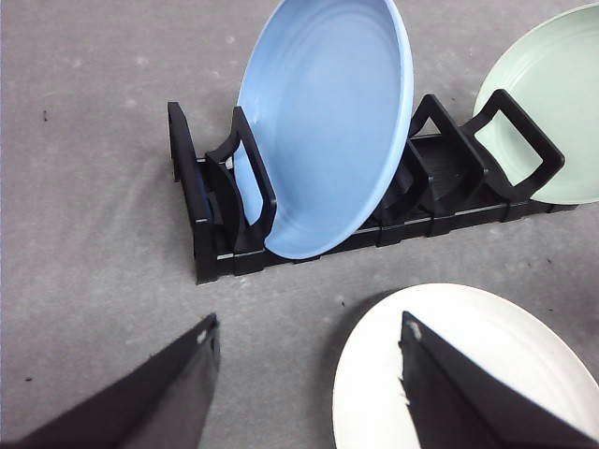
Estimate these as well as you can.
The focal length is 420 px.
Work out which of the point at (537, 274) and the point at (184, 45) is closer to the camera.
the point at (537, 274)

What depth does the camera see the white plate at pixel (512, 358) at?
about 13.4 inches

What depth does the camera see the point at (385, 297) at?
about 14.0 inches

